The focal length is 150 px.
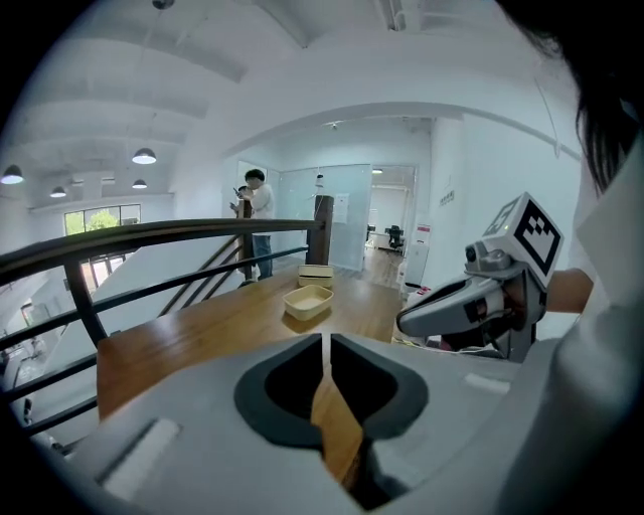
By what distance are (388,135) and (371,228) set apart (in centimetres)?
332.4

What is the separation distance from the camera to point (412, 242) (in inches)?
84.17

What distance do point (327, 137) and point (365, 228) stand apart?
2.36 m

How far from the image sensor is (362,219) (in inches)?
118.69

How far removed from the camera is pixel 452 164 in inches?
45.35

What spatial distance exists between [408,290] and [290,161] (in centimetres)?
398.6

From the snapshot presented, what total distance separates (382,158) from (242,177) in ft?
9.90

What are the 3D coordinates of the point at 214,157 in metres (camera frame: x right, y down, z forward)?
(-2.132, -1.966, 2.264)

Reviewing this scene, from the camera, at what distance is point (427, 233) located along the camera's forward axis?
1999mm

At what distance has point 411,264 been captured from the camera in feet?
7.04

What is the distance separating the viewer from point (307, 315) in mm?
435

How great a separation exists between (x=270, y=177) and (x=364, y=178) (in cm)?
235.7

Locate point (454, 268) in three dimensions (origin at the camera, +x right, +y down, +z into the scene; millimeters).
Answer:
(1085, 86, 1036)

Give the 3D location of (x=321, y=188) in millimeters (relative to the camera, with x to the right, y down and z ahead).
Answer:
(-23, -651, 1352)

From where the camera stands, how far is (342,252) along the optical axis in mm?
3337

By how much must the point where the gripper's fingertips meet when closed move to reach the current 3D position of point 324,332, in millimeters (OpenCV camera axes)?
(-7, 153, 282)

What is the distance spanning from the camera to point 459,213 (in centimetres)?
102.4

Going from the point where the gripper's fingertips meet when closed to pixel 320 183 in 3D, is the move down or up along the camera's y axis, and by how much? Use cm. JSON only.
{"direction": "up", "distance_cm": 73.0}

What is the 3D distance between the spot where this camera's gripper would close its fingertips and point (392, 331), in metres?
0.39

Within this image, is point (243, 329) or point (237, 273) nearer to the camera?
point (243, 329)

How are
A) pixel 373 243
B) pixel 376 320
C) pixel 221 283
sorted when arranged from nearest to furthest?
pixel 376 320
pixel 221 283
pixel 373 243

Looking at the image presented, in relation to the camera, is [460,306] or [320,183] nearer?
[460,306]

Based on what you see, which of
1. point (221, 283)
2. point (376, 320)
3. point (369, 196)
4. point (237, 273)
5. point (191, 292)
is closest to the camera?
point (376, 320)

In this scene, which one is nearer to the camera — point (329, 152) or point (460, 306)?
point (460, 306)

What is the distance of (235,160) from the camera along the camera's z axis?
2648mm

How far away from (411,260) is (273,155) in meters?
3.97

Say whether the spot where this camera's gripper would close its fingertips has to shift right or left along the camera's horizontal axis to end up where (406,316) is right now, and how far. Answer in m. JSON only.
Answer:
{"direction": "right", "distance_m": 0.075}
